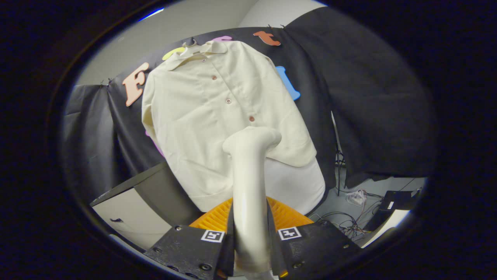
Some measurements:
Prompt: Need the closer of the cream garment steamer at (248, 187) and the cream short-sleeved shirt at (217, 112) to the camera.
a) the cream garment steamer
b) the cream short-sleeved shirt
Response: a

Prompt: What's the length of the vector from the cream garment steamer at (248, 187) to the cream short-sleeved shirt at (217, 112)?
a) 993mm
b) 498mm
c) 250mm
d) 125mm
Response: c

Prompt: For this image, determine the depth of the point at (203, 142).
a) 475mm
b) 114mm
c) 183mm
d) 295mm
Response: d

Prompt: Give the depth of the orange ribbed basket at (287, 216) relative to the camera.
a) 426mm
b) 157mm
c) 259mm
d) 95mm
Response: d

